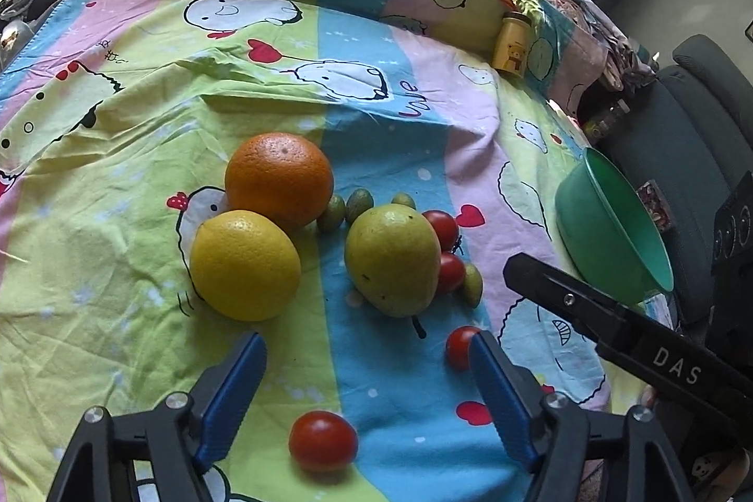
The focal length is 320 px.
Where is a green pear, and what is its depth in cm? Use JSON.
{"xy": [392, 251], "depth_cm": 16.0}
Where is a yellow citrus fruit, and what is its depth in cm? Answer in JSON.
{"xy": [245, 267], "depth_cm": 13.0}
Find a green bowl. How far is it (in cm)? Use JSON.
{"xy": [610, 236], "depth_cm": 23.9}
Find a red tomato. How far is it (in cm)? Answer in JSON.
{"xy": [323, 441], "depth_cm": 12.0}
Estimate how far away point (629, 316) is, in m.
0.082
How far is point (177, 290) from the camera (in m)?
0.126
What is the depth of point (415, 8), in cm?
44.3
